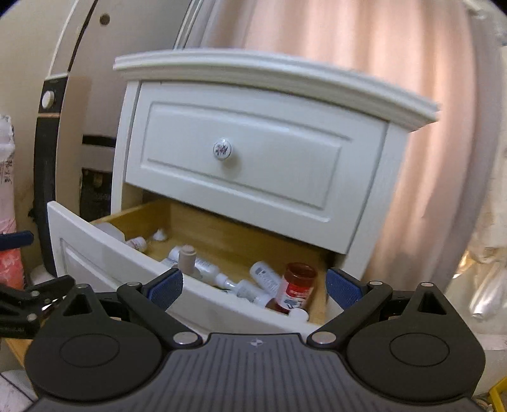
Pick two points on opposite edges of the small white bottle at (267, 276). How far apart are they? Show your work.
True size ≈ 3.2 cm
Opposite edges: (259, 285), (274, 270)
Apparent size = √((274 - 259)² + (285 - 270)²) = 21 px
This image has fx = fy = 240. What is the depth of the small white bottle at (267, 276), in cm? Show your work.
Depth = focal length × true size / apparent size = 240 × 3.2 / 21 = 36.6 cm
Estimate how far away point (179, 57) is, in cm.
27.9
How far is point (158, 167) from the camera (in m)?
0.365
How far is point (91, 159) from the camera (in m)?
0.513
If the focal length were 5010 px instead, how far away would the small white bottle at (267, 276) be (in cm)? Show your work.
Depth = focal length × true size / apparent size = 5010 × 3.2 / 21 = 763.4 cm
